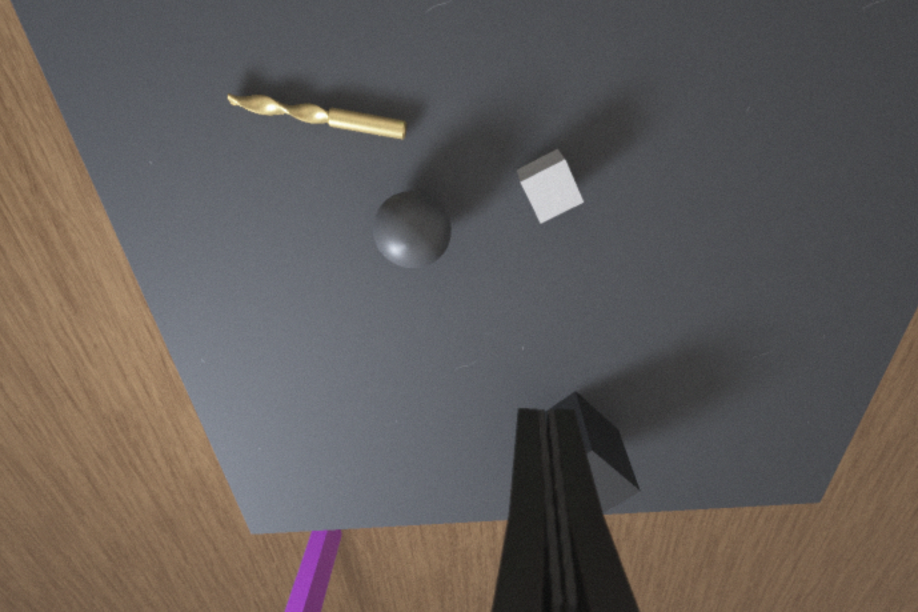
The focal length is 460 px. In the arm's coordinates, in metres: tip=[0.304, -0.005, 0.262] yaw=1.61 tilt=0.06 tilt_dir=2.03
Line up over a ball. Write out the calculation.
Ball: pixel (412, 230)
Where the gripper would land: (503, 196)
Error right in the picture ≈ -0.049 m
Error up in the picture ≈ -0.005 m
Picture right, in the arm's axes = (cos(yaw), sin(yaw)) = (cos(1.61), sin(1.61)) = (-0.039, 0.999)
Picture up, in the arm's axes = (-sin(yaw), cos(yaw)) = (-0.999, -0.039)
Move = error right · picture right + error up · picture up = -0.049 · (-0.039, 0.999) + (-0.005) · (-0.999, -0.039) = (0.007, -0.049) m
Goal = tip + move = (0.304, -0.005) + (0.007, -0.049) = (0.311, -0.054) m
Length of the move = √(0.007² + (-0.049)²) = 0.049 m
Lined up to begin with (within 0.02 m)? 0.049 ≥ 0.02, so no
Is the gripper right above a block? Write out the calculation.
Block: pixel (549, 186)
Where the gripper would land: (503, 196)
Error right in the picture ≈ 0.023 m
Error up in the picture ≈ 0.014 m
Picture right, in the arm's axes = (cos(yaw), sin(yaw)) = (cos(1.61), sin(1.61)) = (-0.039, 0.999)
Picture up, in the arm's axes = (-sin(yaw), cos(yaw)) = (-0.999, -0.039)
Move = error right · picture right + error up · picture up = 0.023 · (-0.039, 0.999) + 0.014 · (-0.999, -0.039) = (-0.015, 0.022) m
Goal = tip + move = (0.304, -0.005) + (-0.015, 0.022) = (0.289, 0.017) m
Length of the move = √((-0.015)² + 0.022²) = 0.027 m
Lined up (within 0.02 m)? 0.027 ≥ 0.02, so no
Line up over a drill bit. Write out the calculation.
Drill bit: pixel (324, 116)
Where the gripper would land: (503, 196)
Error right in the picture ≈ -0.094 m
Error up in the picture ≈ 0.045 m
Picture right, in the arm's axes = (cos(yaw), sin(yaw)) = (cos(1.61), sin(1.61)) = (-0.039, 0.999)
Picture up, in the arm's axes = (-sin(yaw), cos(yaw)) = (-0.999, -0.039)
Move = error right · picture right + error up · picture up = -0.094 · (-0.039, 0.999) + 0.045 · (-0.999, -0.039) = (-0.041, -0.096) m
Goal = tip + move = (0.304, -0.005) + (-0.041, -0.096) = (0.263, -0.101) m
Length of the move = √((-0.041)² + (-0.096)²) = 0.104 m
Lined up to begin with (within 0.02 m)? 0.104 ≥ 0.02, so no
